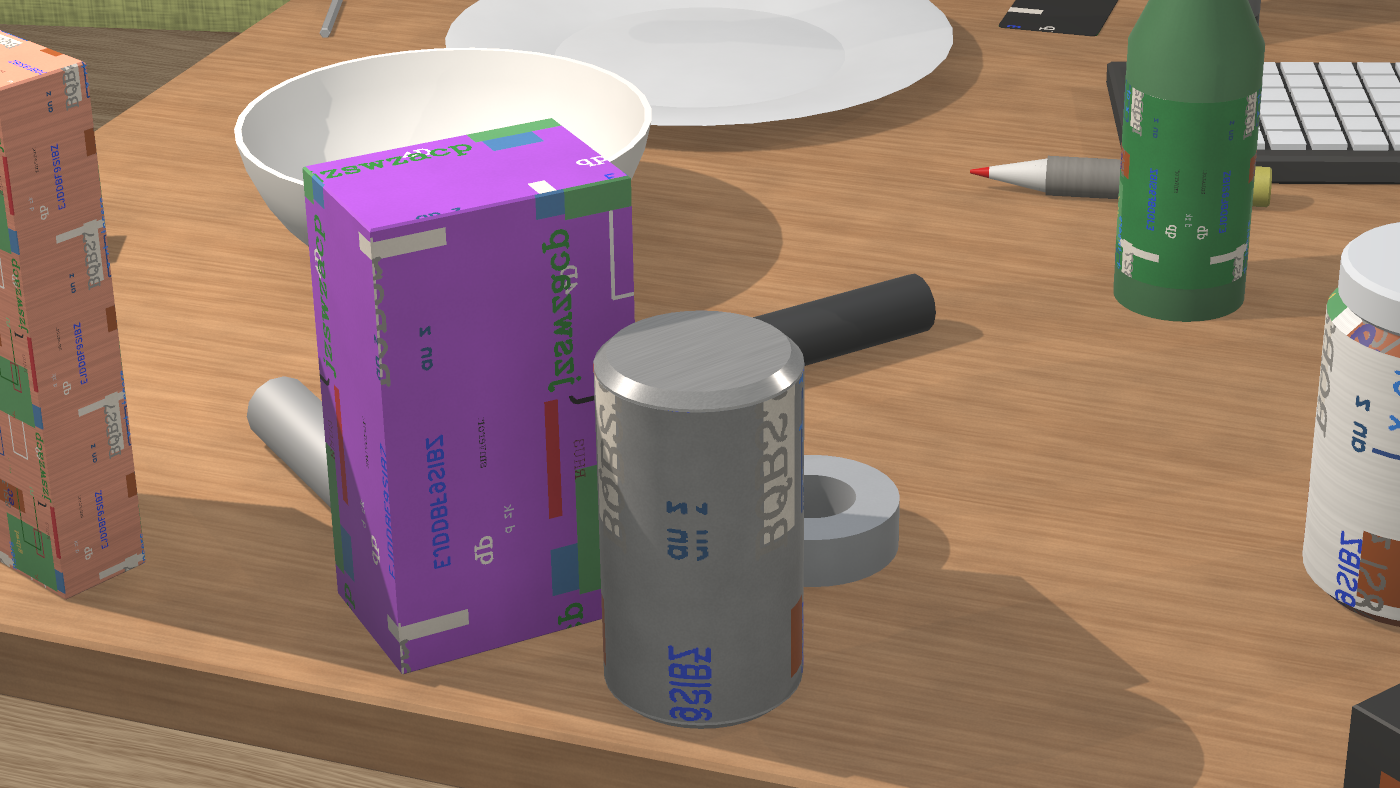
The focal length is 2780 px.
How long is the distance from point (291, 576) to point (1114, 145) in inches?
20.82

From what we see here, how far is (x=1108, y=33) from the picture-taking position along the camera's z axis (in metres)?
1.487

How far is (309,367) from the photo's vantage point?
3.735ft

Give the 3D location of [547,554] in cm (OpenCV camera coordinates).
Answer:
(-5.1, 5.4, 93.7)

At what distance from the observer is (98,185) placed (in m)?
0.931

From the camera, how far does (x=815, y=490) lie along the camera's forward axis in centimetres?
101.4

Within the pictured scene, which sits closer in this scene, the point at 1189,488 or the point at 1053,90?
the point at 1189,488

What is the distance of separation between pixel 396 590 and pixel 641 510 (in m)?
0.100

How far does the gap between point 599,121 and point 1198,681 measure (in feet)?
1.498

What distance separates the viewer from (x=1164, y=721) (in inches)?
35.39

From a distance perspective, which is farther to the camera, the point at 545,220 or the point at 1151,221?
the point at 1151,221

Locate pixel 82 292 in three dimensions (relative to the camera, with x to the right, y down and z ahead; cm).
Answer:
(-20.9, -3.4, 94.0)

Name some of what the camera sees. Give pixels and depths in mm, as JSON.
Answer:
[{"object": "can", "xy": [701, 516], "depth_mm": 858}]

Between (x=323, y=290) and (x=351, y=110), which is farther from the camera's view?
(x=351, y=110)

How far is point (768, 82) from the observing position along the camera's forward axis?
1.416 metres

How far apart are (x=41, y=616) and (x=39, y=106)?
0.182m

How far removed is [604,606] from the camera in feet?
2.954

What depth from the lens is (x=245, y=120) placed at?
3.979 feet
